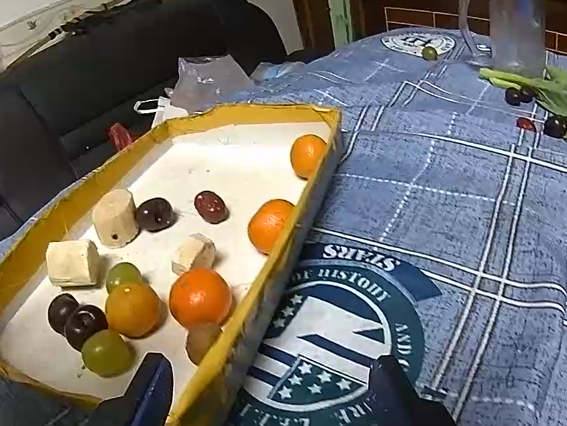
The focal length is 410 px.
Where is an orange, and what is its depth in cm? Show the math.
Location: (201, 298)
Edges: (167, 302), (231, 293)
Size in pixels = √((231 - 167)² + (302 - 293)²) = 65 px
Real size ≈ 3.6 cm
Depth = focal length × real size / size in pixels = 410 × 3.6 / 65 = 22.7 cm
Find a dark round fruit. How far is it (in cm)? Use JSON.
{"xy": [85, 322], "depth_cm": 21.7}
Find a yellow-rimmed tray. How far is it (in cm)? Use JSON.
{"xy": [231, 151], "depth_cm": 38.6}
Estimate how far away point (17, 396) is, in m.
0.20
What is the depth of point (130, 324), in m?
0.22
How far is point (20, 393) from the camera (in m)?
0.20
